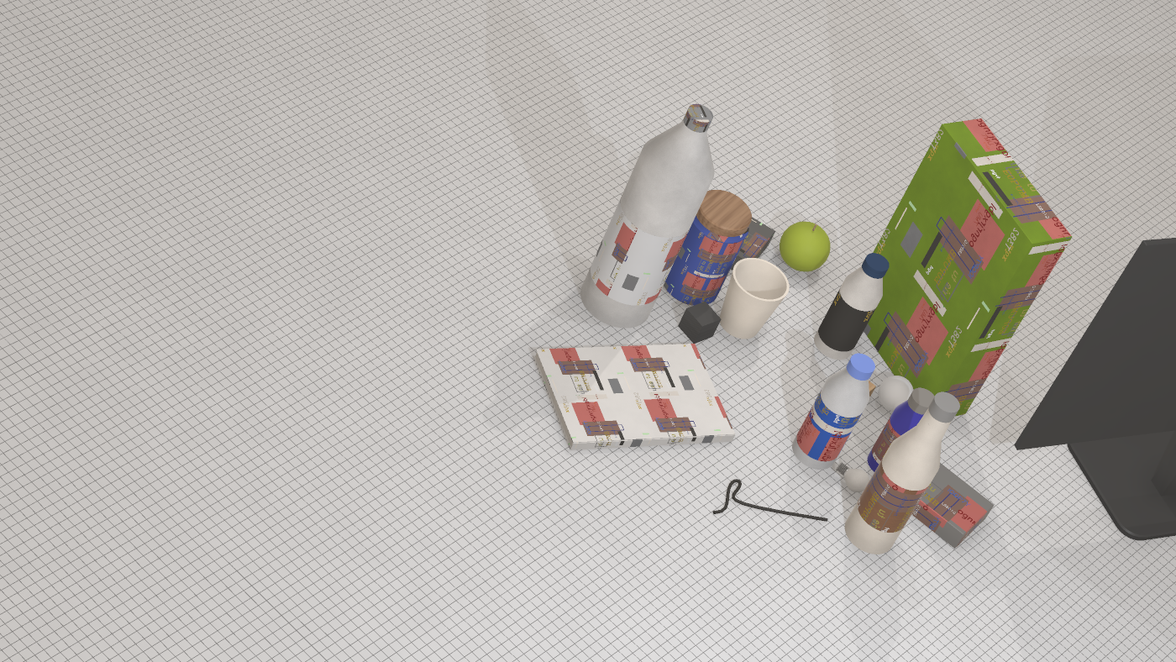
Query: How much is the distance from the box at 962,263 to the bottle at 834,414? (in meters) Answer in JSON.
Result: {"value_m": 0.25}
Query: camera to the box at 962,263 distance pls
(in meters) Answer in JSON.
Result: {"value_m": 3.25}
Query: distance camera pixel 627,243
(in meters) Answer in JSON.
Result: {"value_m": 3.22}
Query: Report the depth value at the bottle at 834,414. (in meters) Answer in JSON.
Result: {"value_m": 3.18}
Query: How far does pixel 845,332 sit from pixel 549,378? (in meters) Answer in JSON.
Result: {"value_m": 0.39}
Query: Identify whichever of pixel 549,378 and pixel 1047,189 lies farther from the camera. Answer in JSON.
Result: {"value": "pixel 1047,189"}
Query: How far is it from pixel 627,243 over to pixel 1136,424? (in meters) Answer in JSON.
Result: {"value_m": 0.64}
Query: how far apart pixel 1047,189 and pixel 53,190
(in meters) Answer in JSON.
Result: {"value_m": 1.36}
